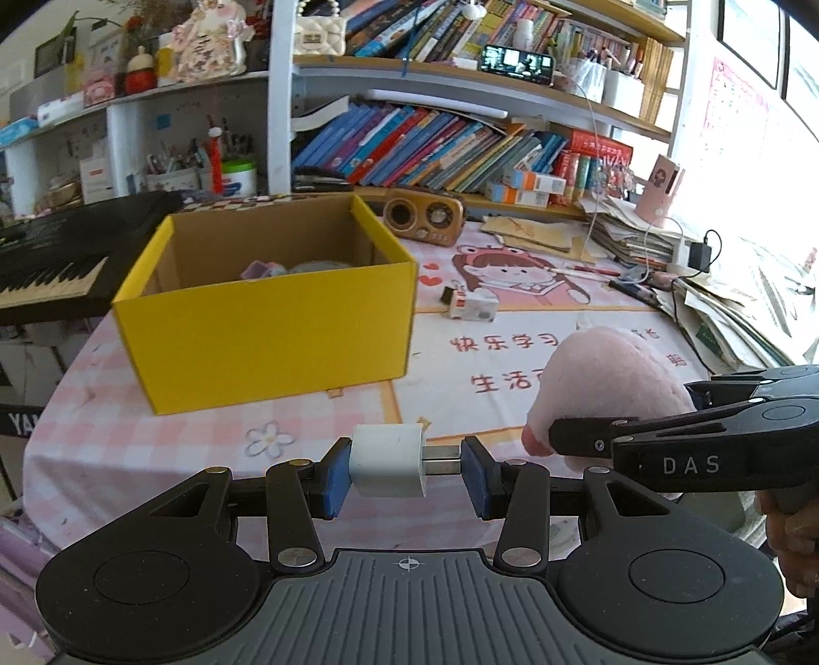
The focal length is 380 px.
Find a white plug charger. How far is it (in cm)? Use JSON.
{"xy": [388, 461], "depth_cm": 13.1}
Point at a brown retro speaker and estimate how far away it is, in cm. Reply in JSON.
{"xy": [423, 215], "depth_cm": 61.3}
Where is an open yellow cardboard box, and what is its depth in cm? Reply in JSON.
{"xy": [266, 328], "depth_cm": 27.5}
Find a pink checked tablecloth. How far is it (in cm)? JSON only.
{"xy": [154, 435], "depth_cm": 26.8}
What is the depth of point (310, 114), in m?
0.632
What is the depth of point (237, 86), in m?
0.730
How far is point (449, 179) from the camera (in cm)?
80.9
